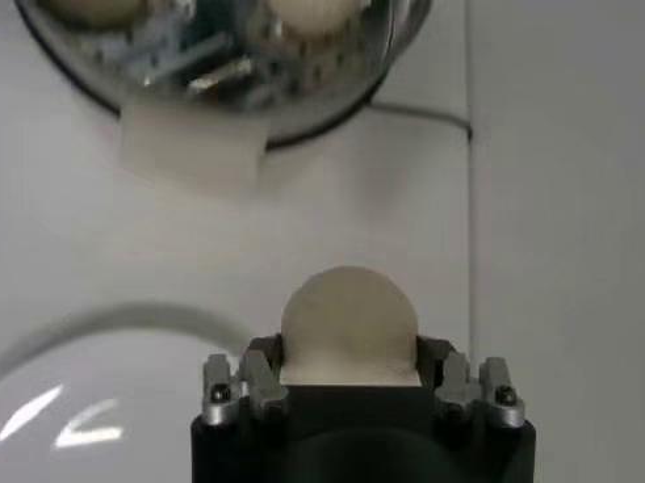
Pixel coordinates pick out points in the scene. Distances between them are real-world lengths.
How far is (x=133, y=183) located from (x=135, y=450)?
25.5 centimetres

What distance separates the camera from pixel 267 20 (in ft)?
1.116

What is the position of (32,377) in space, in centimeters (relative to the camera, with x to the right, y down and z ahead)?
(-24.7, 11.6, 36.6)

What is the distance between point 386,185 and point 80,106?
335 mm

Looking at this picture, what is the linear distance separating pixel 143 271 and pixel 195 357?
0.326 feet

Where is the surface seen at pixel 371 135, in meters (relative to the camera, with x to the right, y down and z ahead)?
(0.058, -0.126, 0.514)

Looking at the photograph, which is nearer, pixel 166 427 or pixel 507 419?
pixel 507 419

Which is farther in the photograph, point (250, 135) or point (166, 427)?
point (166, 427)

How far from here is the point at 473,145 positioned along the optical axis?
545mm

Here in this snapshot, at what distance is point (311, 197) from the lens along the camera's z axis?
18.93 inches

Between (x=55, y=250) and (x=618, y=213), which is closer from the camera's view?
(x=55, y=250)

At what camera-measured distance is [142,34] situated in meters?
0.313

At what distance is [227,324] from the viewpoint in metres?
0.435

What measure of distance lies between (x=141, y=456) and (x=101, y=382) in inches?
3.04

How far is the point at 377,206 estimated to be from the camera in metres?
0.500

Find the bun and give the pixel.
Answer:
(347, 326)

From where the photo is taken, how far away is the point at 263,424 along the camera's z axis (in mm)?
144

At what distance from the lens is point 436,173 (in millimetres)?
528
